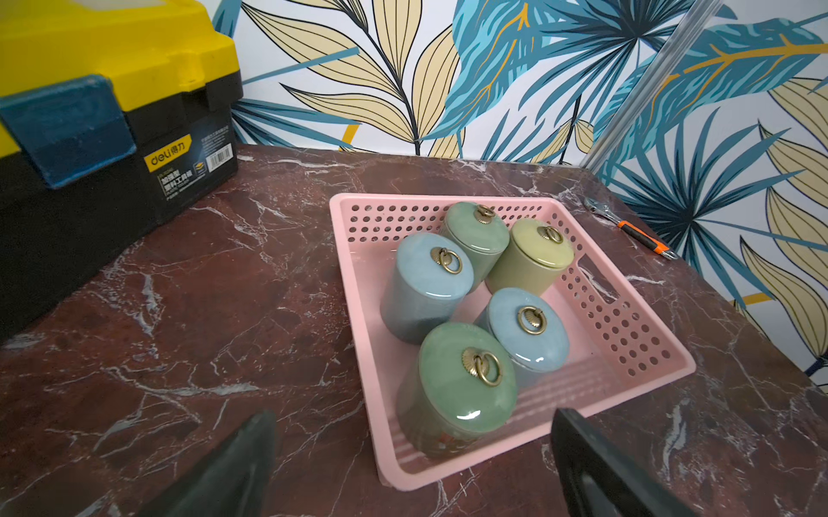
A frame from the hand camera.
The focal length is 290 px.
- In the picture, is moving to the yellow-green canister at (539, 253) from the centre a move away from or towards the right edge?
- Towards.
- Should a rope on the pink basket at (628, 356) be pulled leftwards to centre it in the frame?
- Yes.
